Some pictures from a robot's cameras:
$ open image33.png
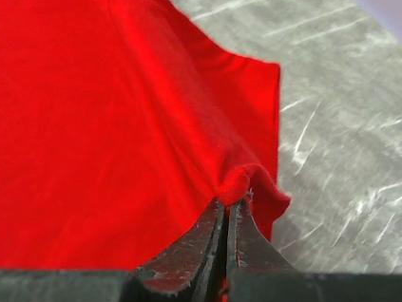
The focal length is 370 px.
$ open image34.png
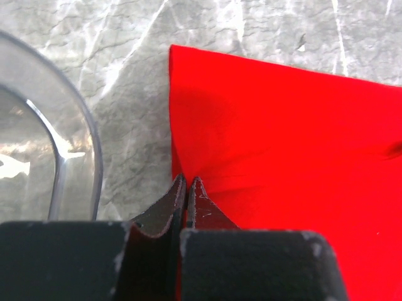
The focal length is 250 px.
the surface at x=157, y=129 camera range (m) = 0.174
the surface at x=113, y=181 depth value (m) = 0.167
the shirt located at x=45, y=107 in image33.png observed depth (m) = 0.311
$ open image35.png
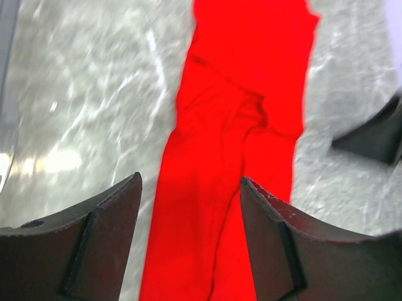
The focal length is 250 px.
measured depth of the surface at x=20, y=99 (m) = 0.286
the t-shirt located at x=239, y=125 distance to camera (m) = 0.403
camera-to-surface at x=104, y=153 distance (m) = 0.320
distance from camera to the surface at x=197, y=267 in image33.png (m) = 0.081
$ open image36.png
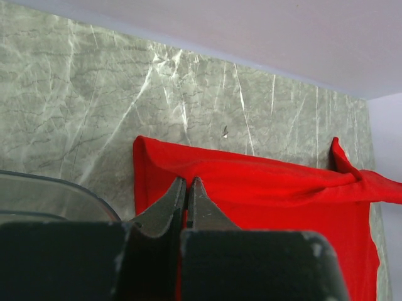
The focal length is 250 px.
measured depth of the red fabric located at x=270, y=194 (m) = 0.310
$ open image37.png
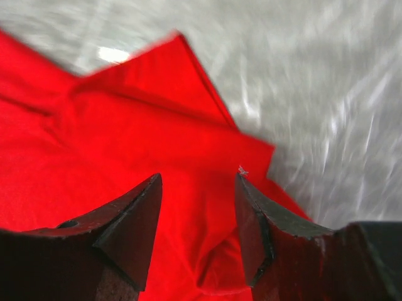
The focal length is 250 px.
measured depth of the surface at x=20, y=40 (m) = 0.237
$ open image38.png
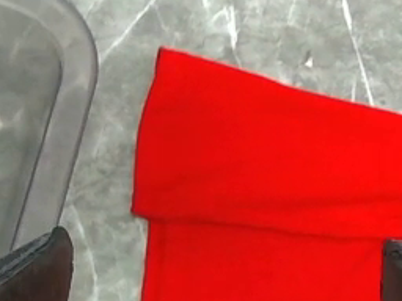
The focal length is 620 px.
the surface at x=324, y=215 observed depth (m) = 0.400
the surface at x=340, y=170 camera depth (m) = 0.415
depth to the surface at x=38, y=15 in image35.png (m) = 0.303
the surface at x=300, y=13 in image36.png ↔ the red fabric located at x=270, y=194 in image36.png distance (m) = 0.203
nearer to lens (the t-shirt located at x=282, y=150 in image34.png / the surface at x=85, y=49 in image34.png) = surface at x=85, y=49 in image34.png
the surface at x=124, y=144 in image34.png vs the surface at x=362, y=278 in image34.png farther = surface at x=362, y=278 in image34.png
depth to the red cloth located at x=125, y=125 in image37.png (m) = 0.199
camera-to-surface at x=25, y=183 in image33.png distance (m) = 0.290
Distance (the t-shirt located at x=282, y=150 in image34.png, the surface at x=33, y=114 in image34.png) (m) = 0.175
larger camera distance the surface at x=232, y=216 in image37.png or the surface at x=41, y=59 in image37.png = surface at x=41, y=59 in image37.png
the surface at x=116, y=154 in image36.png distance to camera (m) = 0.203
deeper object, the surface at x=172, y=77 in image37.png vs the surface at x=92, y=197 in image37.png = surface at x=92, y=197 in image37.png
